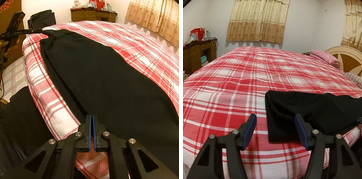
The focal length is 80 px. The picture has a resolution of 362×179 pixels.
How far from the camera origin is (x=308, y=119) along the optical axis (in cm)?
18.1

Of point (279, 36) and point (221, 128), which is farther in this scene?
point (279, 36)

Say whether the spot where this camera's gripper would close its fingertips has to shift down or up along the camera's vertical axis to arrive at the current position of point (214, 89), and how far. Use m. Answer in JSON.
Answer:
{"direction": "up", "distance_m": 0.043}

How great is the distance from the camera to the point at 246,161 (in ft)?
0.30

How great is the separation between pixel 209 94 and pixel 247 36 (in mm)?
2238

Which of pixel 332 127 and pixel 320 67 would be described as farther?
pixel 320 67

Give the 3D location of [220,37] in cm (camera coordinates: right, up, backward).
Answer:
(-147.4, 148.5, -171.2)

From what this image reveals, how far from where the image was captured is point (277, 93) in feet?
0.75

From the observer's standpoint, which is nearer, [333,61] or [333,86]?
[333,86]

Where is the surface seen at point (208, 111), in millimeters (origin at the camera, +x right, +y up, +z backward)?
(-142, -47, -141)

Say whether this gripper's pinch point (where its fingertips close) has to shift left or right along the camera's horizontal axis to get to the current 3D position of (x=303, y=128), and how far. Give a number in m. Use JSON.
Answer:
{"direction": "right", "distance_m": 0.030}

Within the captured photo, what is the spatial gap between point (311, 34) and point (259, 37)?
1569 mm

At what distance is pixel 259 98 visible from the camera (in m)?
0.22

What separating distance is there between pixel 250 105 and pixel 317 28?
291.5cm

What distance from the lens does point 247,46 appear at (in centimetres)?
204.9

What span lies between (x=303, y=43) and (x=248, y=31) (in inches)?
63.85

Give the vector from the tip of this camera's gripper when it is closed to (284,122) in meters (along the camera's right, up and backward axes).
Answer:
(0.021, -0.026, -0.033)

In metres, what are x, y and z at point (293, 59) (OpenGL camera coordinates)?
(0.217, 0.316, -0.824)

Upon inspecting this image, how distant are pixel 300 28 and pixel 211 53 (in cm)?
252.4

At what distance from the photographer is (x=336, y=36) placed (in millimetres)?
1231

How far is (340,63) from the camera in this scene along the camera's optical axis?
4.109 feet

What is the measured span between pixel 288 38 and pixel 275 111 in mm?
2467

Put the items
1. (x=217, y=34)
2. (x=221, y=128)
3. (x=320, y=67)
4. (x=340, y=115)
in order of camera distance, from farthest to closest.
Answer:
(x=217, y=34) > (x=320, y=67) > (x=340, y=115) > (x=221, y=128)

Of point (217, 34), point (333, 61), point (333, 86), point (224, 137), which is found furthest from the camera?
point (217, 34)

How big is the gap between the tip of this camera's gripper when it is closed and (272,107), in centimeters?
5.7

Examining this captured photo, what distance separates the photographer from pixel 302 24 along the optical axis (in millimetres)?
1821

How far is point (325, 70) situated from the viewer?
0.77 meters
